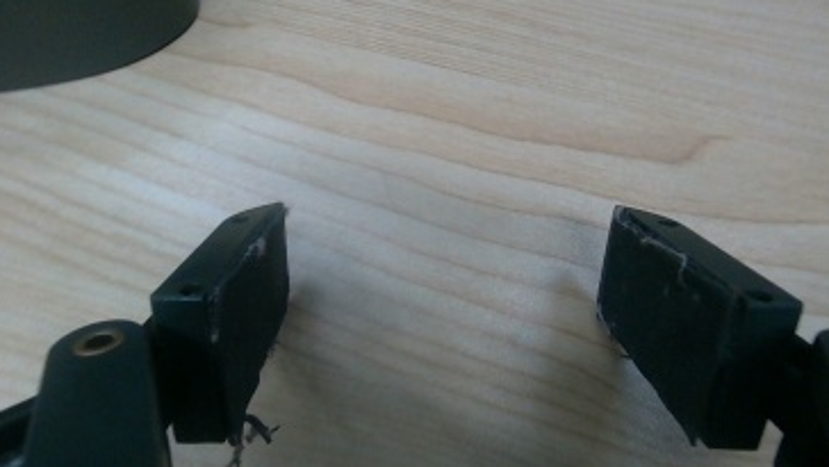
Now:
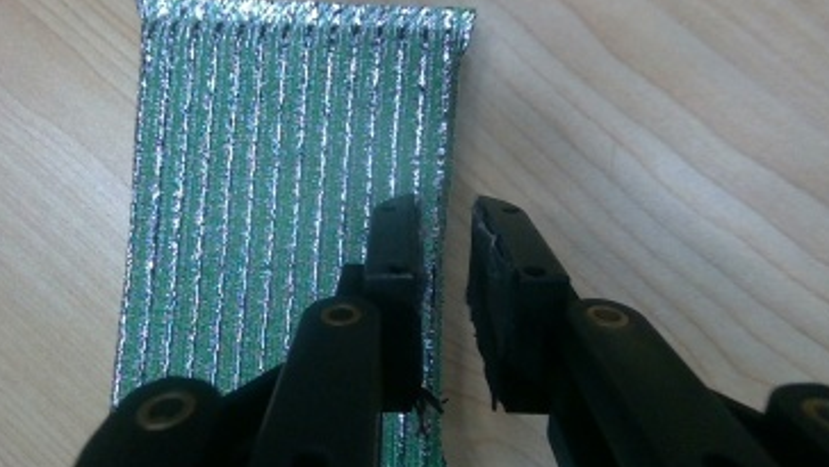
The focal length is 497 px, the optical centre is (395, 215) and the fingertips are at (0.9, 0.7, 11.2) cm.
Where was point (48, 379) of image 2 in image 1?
out of view
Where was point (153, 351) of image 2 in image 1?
out of view
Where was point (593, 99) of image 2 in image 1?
[344, 143]
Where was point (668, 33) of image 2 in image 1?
[395, 68]
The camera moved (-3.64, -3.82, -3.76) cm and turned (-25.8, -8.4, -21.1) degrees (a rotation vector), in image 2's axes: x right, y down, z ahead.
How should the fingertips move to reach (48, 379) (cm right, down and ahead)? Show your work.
In image 1: out of view, so can't triangulate
Estimated depth ≈ 14.7 cm
Right of the camera = (x − centre x) × depth / focal length = (48 − 395) × 14.7 / 497 = -10.3 cm
Down from the camera = (y − centre y) × depth / focal length = (379 − 215) × 14.7 / 497 = 4.9 cm
Offset = (right, down, depth) − fingertips = (-10.3, 4.9, 14.7) − (0.9, 0.7, 11.2) = (-11.2, 4.2, 3.5) cm
If I closed now, would that point be between the fingertips? no
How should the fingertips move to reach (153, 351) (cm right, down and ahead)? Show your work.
In image 1: out of view, so can't triangulate
Estimated depth ≈ 12.8 cm
Right of the camera = (x − centre x) × depth / focal length = (153 − 395) × 12.8 / 497 = -6.2 cm
Down from the camera = (y − centre y) × depth / focal length = (351 − 215) × 12.8 / 497 = 3.5 cm
Offset = (right, down, depth) − fingertips = (-6.2, 3.5, 12.8) − (0.9, 0.7, 11.2) = (-7.1, 2.8, 1.6) cm
If I closed now, would that point be between the fingertips? no
